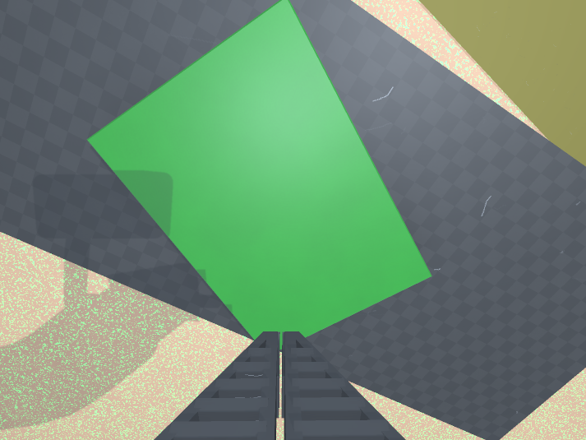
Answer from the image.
Checking: how far is the surface at (156, 405) from my camera right now?

317mm

Length of the straight line joining the surface at (198, 71) and the box seen at (265, 182)?

72mm

Where along the depth axis is the surface at (73, 40), counting from the camera?

196mm

How far back from the lens is the box seen at (265, 182)?

203mm

By how much does the camera's distance to the surface at (560, 416) exceed its distance to the surface at (198, 71)?

153mm

Please identify which of the surface at (583, 247) and the surface at (550, 123) is nearest the camera.

The surface at (583, 247)

Work out how far the surface at (480, 331) is from the camera's viewpoint.

285mm

